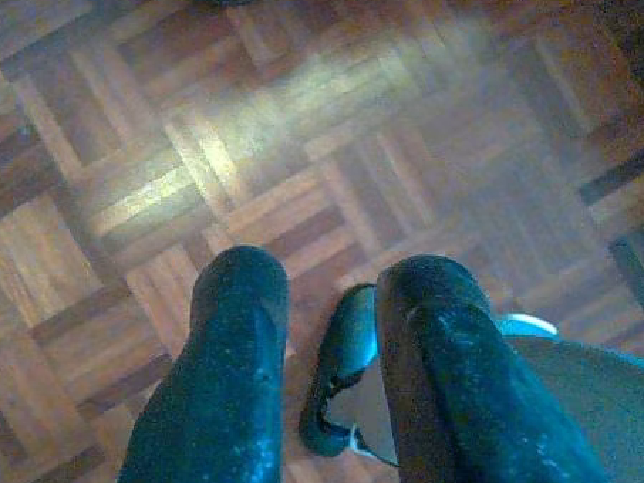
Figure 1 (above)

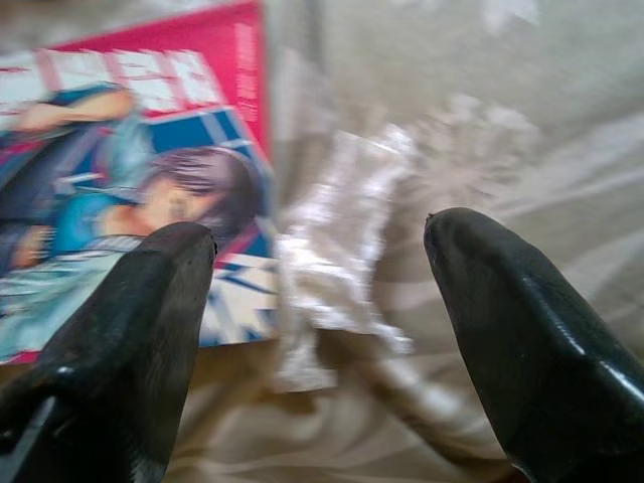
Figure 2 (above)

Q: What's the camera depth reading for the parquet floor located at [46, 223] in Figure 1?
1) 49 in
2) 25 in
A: 2
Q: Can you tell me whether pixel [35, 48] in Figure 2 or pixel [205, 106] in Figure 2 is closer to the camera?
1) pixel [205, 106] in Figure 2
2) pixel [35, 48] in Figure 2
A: 1
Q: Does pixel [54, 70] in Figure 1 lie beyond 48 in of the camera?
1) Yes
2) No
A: 2
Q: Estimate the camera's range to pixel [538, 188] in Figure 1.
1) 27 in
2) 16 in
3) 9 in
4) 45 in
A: 1
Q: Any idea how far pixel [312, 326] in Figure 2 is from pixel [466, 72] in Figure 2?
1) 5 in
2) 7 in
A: 1
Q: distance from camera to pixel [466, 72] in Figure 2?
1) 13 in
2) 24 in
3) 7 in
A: 3
